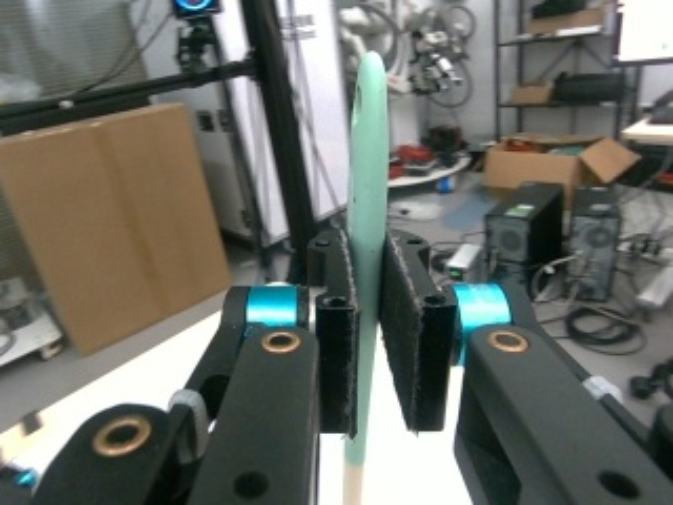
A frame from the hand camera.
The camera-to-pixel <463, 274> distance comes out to 1.89 m.
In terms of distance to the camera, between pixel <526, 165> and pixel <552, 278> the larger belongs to pixel <526, 165>.
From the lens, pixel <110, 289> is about 1.83 m away.
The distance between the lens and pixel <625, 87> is 2.53 m.
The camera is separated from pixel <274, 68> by 1.36 m.
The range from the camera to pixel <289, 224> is 1.58 m.
